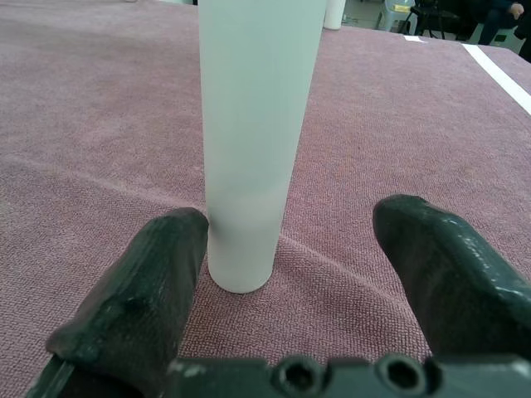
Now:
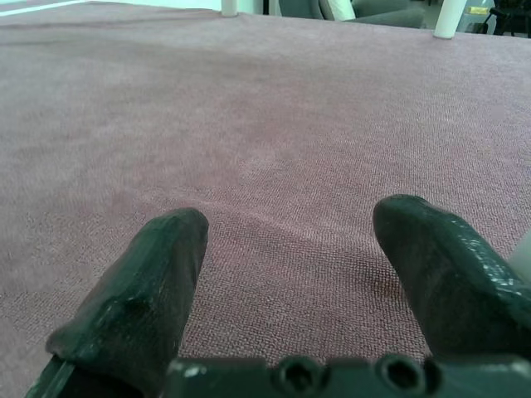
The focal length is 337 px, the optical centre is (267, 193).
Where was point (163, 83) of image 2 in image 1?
[35, 63]
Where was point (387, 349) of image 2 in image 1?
hidden
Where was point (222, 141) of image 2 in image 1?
[75, 114]
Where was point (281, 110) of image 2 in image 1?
[144, 89]
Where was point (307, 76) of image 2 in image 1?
[182, 60]
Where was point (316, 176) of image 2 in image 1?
[149, 141]
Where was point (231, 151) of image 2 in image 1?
[79, 122]
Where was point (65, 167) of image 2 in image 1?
out of view
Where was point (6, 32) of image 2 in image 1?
out of view
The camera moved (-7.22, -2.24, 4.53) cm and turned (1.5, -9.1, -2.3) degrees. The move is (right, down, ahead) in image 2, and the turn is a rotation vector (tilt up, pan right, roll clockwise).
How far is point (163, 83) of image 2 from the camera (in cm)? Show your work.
Match in image 1: (35, 63)
Lens distortion: small
Without the rotation = (35, 63) rotated by (-1.5, 9.1, 2.3) degrees = (113, 76)
Disparity in x = 113 - 163 = -50 px
Pixels from centre = 113 - 267 = -154 px
Depth = (focal length × move right - pixels from centre × move ahead) / disparity = (337 × (-7.22) - (-154) × 4.53) / (-50) = (-2433.14 - (-697.62)) / (-50) = -1735.52 / (-50) = 34.7 cm
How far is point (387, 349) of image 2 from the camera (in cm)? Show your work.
Match in image 1: hidden, so can't triangulate
Depth by eye ≈ 11.2 cm
